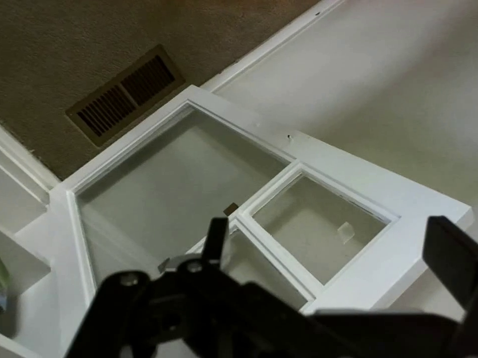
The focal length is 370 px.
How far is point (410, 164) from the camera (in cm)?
61.7
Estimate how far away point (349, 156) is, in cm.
53.8
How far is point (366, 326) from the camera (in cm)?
9.1
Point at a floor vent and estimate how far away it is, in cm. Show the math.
Location: (116, 103)
Edge pixels: (81, 129), (173, 63)
Size in the image = √((173 - 81)² + (129 - 63)²) = 113 px
Real size ≈ 33.1 cm
Distance = focal length · real size / size in the image = 370 · 33.1 / 113 = 108.4 cm
